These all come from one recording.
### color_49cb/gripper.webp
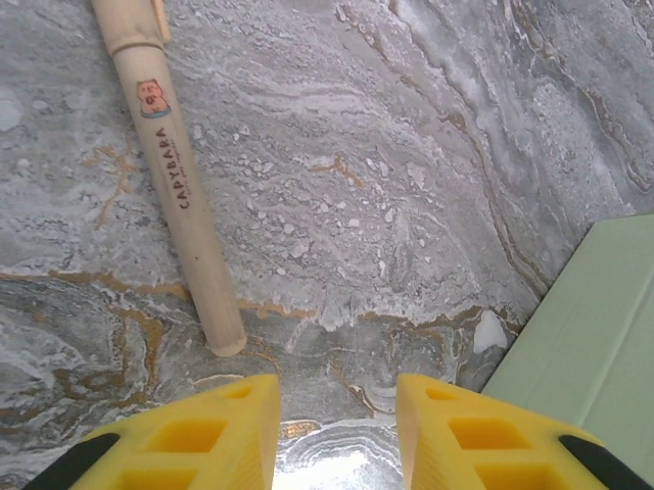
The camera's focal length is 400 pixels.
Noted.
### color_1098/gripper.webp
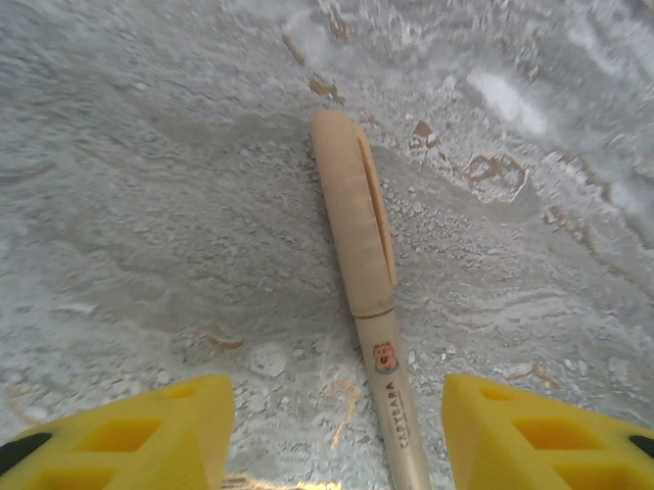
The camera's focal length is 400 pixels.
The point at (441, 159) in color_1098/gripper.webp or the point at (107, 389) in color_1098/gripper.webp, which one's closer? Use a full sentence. Comparing the point at (107, 389) in color_1098/gripper.webp and the point at (441, 159) in color_1098/gripper.webp, the smaller distance from the camera belongs to the point at (107, 389) in color_1098/gripper.webp.
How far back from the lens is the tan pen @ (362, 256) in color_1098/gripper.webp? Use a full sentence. The tan pen @ (362, 256) in color_1098/gripper.webp sits 11.3 cm from the camera.
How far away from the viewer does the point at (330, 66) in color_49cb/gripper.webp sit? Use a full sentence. The point at (330, 66) in color_49cb/gripper.webp lies at roughly 13.5 cm from the camera.
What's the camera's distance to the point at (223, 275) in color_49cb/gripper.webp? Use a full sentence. From the look of it, the point at (223, 275) in color_49cb/gripper.webp is 10.7 cm from the camera.
